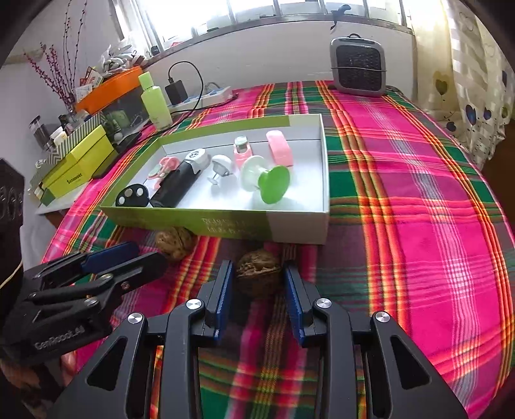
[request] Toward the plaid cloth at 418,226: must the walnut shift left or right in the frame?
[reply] right
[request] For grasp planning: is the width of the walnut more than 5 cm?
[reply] no
